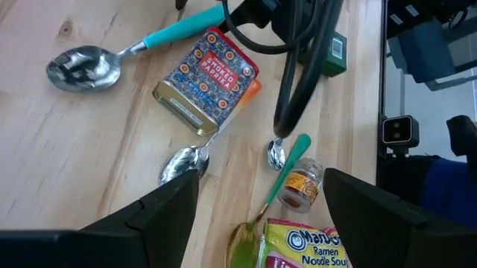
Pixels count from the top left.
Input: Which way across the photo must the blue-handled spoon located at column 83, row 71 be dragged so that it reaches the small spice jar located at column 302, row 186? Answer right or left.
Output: Right.
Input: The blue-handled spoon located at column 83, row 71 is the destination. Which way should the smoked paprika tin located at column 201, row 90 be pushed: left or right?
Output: Left.
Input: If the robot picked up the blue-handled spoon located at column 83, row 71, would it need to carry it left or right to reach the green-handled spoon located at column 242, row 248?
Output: Right.
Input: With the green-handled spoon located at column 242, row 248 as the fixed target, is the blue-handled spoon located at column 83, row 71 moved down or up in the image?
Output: Down.
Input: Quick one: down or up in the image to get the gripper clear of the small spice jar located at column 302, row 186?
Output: Up.
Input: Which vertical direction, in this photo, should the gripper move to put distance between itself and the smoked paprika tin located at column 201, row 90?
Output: Down.
